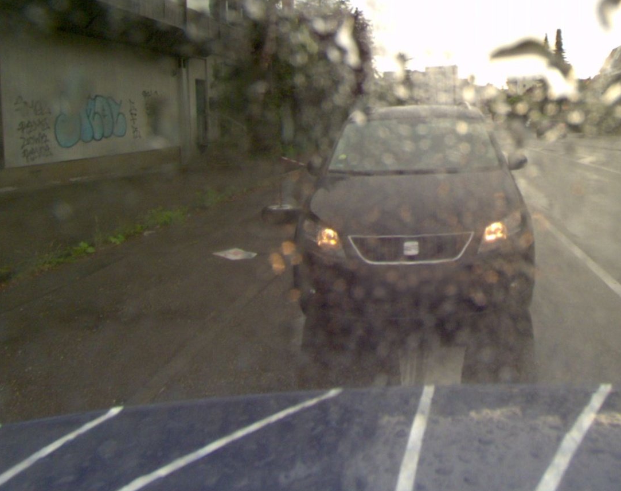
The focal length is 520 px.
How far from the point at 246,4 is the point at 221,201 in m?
14.6

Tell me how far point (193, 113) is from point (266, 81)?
10.7ft

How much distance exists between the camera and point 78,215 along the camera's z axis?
31.4 ft

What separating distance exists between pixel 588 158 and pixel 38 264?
16764 millimetres

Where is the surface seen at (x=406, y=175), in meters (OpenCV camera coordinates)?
(1.21, -0.84, 6.39)

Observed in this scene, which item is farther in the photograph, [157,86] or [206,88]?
[206,88]

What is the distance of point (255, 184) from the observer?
1331cm

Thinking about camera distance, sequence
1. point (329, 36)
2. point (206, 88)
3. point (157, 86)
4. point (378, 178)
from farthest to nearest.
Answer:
point (329, 36) > point (206, 88) > point (157, 86) > point (378, 178)

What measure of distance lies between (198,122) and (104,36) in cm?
628

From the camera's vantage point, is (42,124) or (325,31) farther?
(325,31)

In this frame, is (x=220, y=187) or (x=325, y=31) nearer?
(x=220, y=187)

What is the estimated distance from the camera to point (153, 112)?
16.5m

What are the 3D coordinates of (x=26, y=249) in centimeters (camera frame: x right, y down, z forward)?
(-333, -6, 754)

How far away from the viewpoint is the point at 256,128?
19576 millimetres

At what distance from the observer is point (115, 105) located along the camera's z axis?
14.6 meters

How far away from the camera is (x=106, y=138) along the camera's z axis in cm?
1447

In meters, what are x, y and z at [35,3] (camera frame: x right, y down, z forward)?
(-4.88, -4.43, 10.10)

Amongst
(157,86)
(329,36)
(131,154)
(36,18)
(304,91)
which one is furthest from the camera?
(329,36)

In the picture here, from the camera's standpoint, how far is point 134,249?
25.5 ft

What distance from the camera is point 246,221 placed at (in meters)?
9.23

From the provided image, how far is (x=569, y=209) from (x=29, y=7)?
406 inches

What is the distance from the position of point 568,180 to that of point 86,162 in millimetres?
11651

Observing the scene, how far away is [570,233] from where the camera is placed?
687 centimetres
